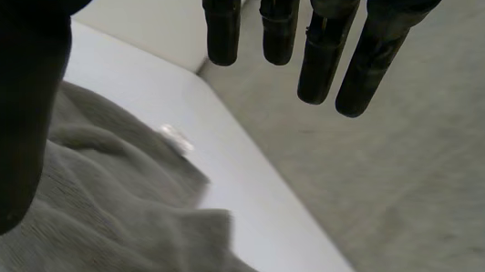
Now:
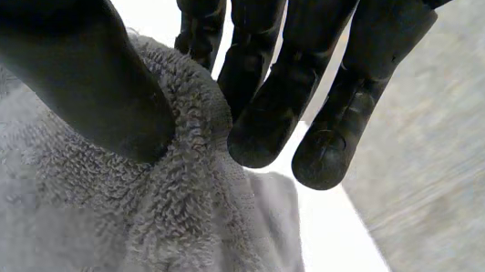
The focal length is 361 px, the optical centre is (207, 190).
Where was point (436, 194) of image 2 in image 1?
[386, 205]
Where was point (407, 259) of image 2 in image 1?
[374, 266]
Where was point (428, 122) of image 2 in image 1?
[369, 146]
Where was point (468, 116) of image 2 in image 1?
[399, 138]
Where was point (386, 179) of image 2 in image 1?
[344, 199]
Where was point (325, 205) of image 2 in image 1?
[294, 227]
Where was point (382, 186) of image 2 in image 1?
[342, 205]
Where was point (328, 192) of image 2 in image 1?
[296, 216]
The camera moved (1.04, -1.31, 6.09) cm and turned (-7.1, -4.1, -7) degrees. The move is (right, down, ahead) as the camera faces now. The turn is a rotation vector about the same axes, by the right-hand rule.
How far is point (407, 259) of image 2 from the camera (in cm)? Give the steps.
In image 1: (374, 266)
Lens distortion: small
Corrected for the turn = (374, 266) rotated by (7.1, 4.1, 7) degrees = (394, 244)
Parallax in y = 244 - 259 = -15 px
Pixels from centre = 244 - 190 = 54 px
Depth = (focal length * move down - pixels from centre * move ahead) / parallax = (361 * (-1.31) - 54 * 6.09) / (-15) = (-472.91 - 328.86) / (-15) = -801.77 / (-15) = 53.5 cm
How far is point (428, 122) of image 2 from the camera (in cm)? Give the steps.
In image 1: (369, 146)
Lens distortion: small
Corrected for the turn = (369, 146) rotated by (7.1, 4.1, 7) degrees = (412, 120)
Parallax in x = 412 - 428 = -16 px
Pixels from centre = 412 - 207 = 205 px
Depth = (focal length * move right - pixels from centre * move ahead) / parallax = (361 * 1.04 - 205 * 6.09) / (-16) = (375.44 - 1248.45) / (-16) = -873.01 / (-16) = 54.6 cm
